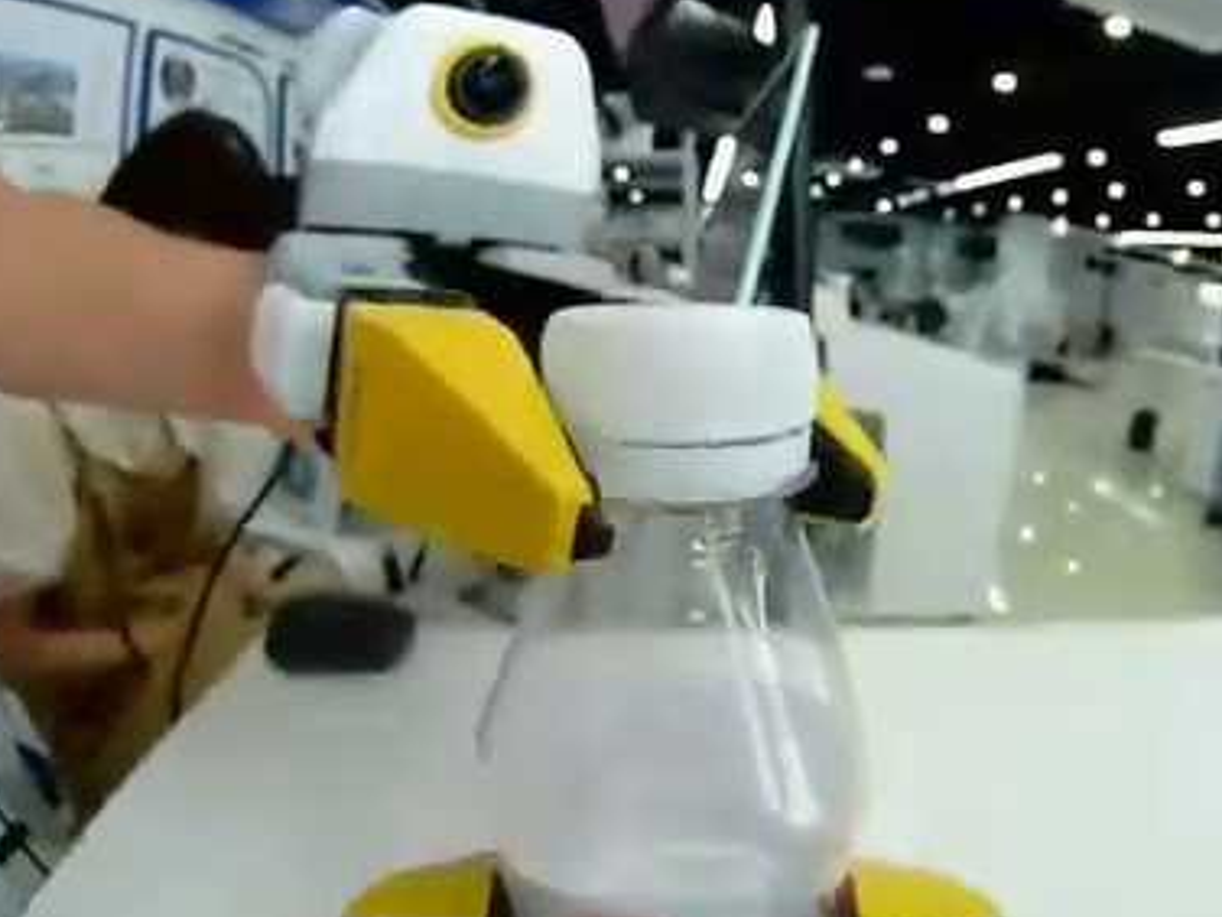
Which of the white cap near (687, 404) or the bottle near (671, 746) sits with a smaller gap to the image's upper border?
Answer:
the white cap
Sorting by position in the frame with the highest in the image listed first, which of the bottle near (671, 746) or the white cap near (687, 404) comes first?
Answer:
the white cap
